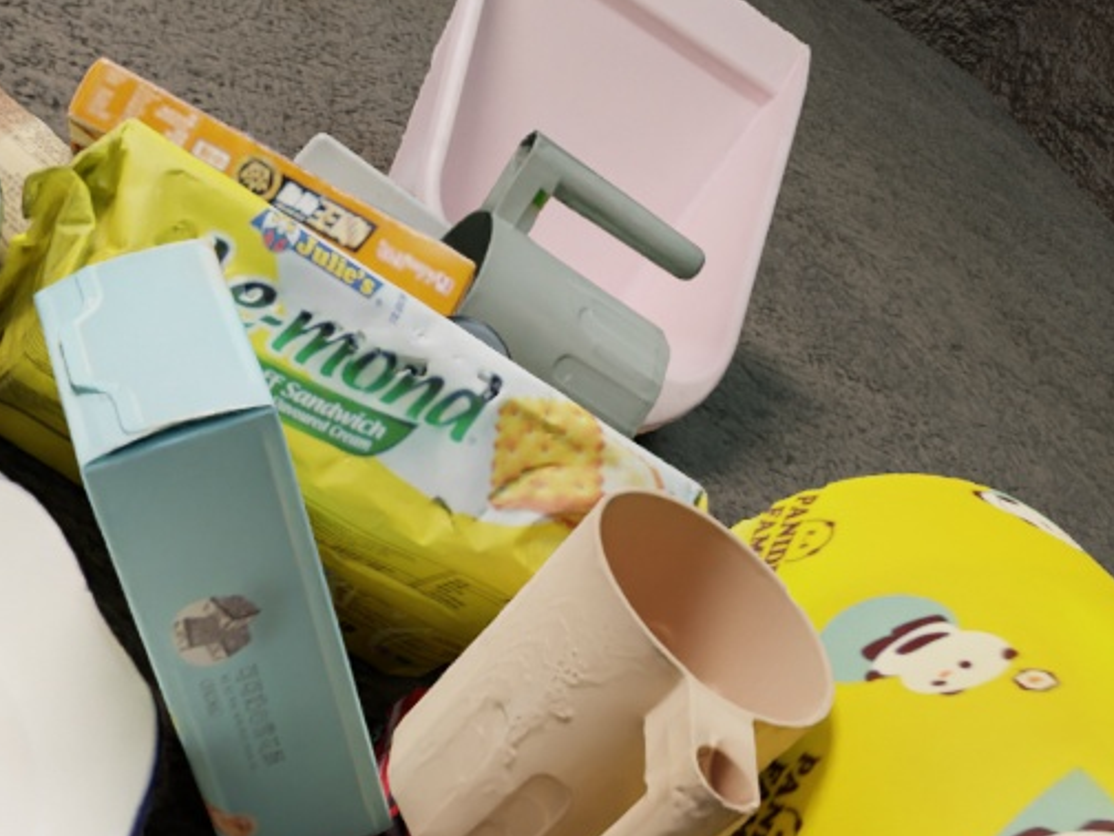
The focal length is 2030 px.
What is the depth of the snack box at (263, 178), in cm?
74.3
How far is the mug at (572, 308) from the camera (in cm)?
90.8
